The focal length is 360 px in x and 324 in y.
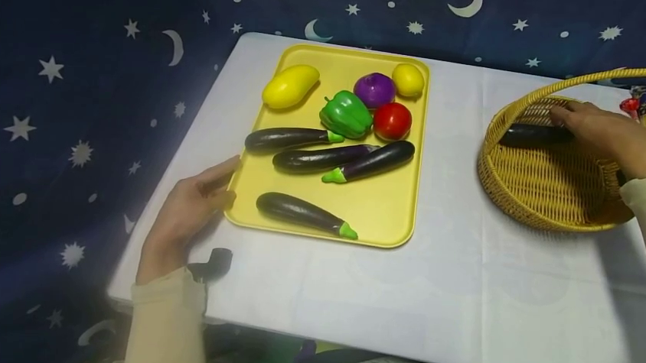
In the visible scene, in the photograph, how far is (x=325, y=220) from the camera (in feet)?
1.816

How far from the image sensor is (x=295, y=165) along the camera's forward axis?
60.2cm

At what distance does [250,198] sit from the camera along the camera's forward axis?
0.590 m

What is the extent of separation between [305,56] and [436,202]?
41.8cm

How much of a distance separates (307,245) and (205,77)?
1.339 ft

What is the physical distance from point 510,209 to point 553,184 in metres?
0.119

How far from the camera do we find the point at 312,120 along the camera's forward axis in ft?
2.172

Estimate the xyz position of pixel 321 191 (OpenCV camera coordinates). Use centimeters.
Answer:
(-0.2, 1.7, 58.8)

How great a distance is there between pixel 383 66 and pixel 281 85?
0.662 ft

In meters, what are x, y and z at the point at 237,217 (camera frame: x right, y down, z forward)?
(-0.132, 0.061, 0.584)

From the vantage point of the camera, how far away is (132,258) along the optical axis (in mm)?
597

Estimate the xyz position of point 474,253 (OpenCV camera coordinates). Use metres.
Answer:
(0.235, 0.125, 0.540)

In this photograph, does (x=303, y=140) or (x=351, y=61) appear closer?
(x=303, y=140)

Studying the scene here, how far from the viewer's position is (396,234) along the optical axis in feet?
1.835

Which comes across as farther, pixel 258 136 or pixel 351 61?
pixel 351 61

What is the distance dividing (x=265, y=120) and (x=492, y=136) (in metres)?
0.399

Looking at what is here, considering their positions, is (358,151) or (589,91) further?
(589,91)

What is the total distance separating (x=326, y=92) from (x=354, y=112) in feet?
0.423

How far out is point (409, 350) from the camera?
50.2 cm

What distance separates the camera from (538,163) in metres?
0.582

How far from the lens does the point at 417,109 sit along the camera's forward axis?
0.652 m
